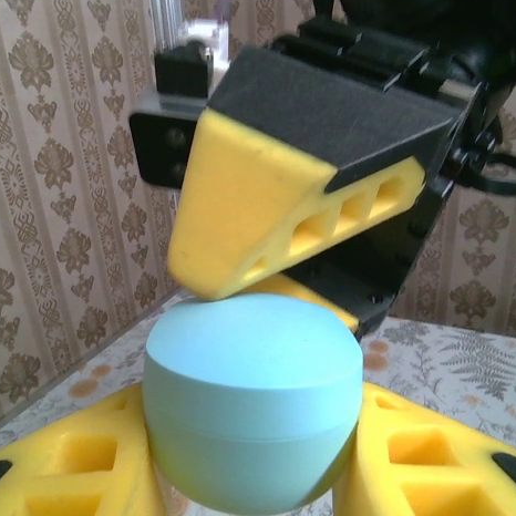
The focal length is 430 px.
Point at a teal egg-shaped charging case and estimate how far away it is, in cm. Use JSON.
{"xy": [251, 382], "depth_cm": 6.2}
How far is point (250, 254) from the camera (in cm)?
8.8
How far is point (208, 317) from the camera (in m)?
0.082
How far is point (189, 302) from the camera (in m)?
0.091
